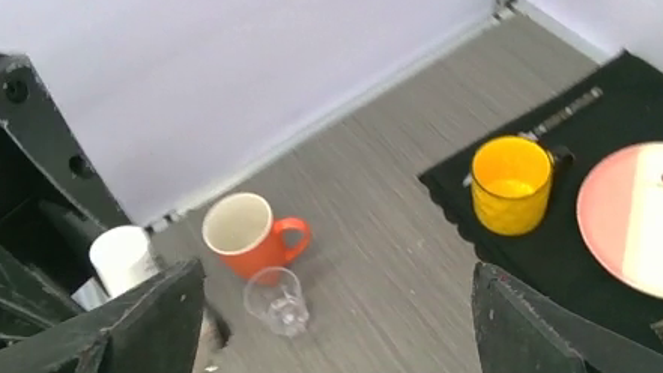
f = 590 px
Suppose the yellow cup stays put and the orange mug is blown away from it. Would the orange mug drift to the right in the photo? no
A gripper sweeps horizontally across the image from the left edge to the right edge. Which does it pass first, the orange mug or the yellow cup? the orange mug
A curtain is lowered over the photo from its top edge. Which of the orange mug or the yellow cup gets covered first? the yellow cup
